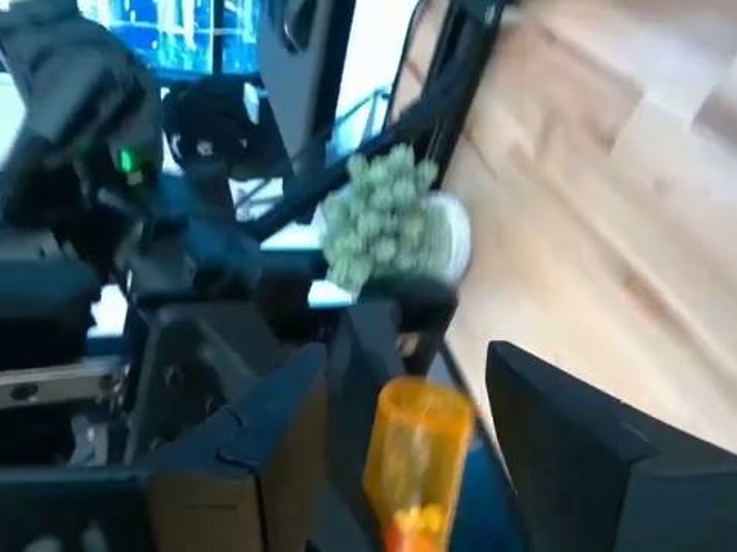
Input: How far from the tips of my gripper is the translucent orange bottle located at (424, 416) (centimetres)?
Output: about 1.8 centimetres
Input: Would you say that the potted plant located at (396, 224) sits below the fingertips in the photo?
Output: no
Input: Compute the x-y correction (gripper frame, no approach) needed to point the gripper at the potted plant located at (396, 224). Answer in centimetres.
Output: right: 1.5 centimetres / down: 5.5 centimetres
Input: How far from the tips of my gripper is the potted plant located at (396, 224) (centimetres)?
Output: about 33.3 centimetres
